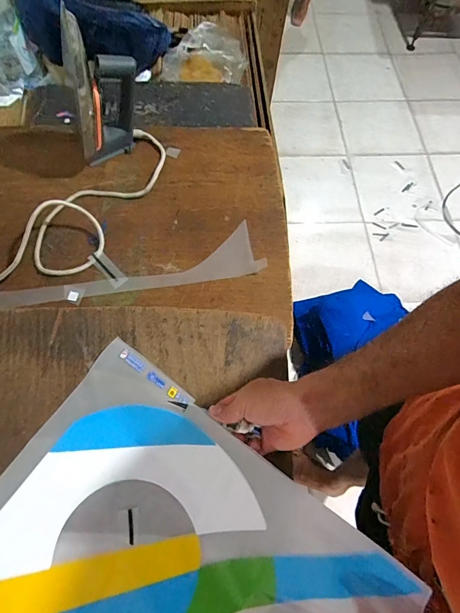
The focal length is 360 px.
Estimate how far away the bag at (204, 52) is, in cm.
74.8
